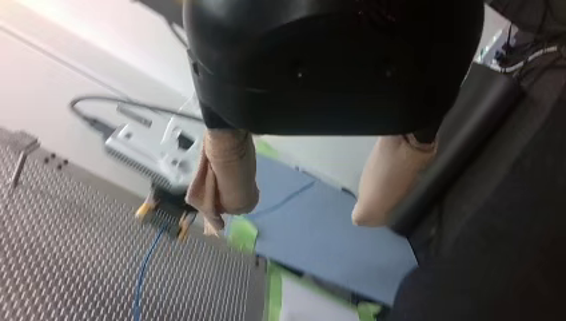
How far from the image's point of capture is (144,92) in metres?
1.397

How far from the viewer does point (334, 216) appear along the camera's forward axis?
1.351 metres

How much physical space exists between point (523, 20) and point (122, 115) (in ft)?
4.578

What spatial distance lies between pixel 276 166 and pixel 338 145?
0.986 ft

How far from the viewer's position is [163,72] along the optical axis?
142.6 cm

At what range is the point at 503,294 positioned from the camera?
0.784 meters

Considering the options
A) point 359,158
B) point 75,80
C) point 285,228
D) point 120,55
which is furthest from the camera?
point 359,158

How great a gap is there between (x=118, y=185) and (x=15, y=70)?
1.965ft

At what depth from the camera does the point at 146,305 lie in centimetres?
71.6

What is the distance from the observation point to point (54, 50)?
1317mm

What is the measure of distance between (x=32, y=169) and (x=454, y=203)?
117.5cm

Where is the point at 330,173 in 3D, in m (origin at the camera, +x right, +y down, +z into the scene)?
(0.173, 0.000, 1.644)

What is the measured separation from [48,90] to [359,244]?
1.068 meters

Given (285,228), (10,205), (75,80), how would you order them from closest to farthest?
(10,205), (285,228), (75,80)

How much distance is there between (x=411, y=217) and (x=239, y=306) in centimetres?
81.1

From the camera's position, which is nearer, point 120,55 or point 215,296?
point 215,296

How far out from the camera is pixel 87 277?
697 millimetres

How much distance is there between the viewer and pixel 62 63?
1312mm

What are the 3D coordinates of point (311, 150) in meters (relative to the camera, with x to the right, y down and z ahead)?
(0.094, -0.089, 1.591)

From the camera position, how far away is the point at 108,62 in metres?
1.394

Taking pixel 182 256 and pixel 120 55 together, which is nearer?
pixel 182 256

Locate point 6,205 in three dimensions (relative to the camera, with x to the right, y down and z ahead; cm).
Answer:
(-50.5, 5.7, 72.8)
